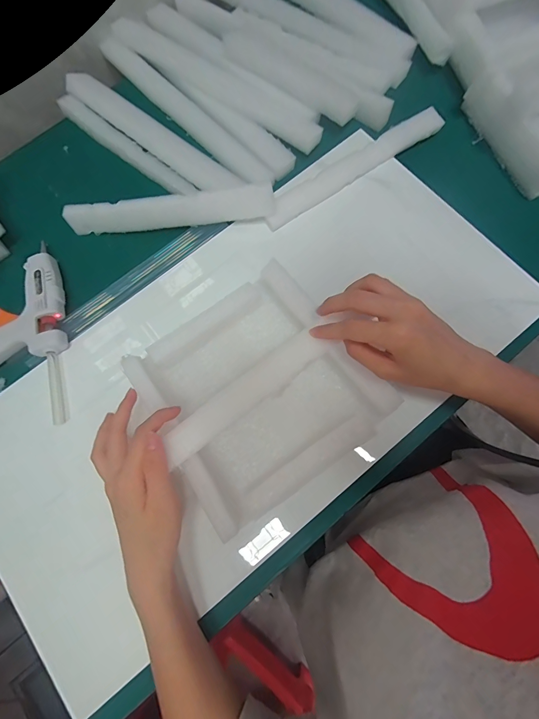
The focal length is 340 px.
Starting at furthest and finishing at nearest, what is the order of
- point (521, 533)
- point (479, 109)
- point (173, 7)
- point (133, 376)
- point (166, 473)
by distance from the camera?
1. point (173, 7)
2. point (479, 109)
3. point (133, 376)
4. point (166, 473)
5. point (521, 533)

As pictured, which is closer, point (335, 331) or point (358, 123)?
point (335, 331)

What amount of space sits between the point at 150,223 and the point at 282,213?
6.00 inches

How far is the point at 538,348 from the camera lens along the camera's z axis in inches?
42.66

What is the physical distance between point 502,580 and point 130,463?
253mm

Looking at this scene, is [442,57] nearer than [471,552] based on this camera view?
No

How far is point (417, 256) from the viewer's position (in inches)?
14.61

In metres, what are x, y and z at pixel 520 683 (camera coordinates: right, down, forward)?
(0.115, 0.149, 0.154)

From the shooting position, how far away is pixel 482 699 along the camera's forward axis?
158 millimetres

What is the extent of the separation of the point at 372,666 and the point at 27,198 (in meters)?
0.58

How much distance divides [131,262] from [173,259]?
5.2 centimetres

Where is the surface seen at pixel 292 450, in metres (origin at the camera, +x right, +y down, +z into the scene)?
(0.022, 0.084, 0.310)

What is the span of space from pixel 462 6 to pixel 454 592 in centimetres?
58.8

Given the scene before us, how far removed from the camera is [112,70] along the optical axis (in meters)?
0.48

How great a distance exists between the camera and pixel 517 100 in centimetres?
34.5

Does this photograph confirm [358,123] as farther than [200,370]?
Yes

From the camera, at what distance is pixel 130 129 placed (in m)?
0.42

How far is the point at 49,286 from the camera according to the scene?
36.5 cm

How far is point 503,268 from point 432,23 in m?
0.33

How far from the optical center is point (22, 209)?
1.364 feet

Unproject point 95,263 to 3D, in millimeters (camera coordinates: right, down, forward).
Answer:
(-205, -114, 397)

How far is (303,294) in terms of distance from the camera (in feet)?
1.05

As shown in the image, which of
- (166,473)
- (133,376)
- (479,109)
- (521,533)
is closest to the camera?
(521,533)
